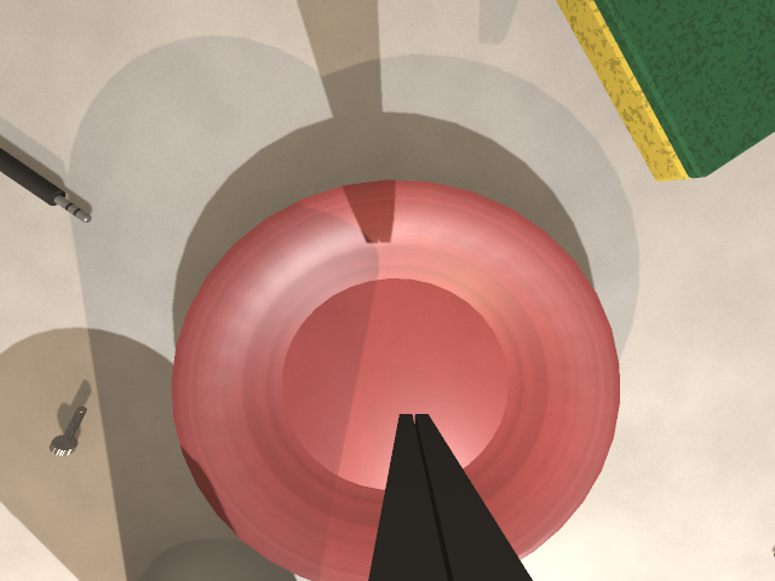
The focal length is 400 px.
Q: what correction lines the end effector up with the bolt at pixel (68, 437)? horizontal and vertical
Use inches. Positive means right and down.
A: -5.7, 1.3
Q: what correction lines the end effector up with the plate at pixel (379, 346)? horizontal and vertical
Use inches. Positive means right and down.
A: -0.4, -0.3
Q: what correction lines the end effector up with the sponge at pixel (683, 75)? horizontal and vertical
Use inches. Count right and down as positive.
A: 3.5, -4.2
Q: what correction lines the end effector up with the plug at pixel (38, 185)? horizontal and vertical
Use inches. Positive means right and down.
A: -5.5, -2.9
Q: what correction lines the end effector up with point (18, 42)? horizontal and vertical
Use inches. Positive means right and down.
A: -5.7, -4.9
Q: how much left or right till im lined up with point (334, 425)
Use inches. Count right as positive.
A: -1.2
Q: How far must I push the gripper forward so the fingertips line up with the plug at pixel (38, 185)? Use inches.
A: 2.1
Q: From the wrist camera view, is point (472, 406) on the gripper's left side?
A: No
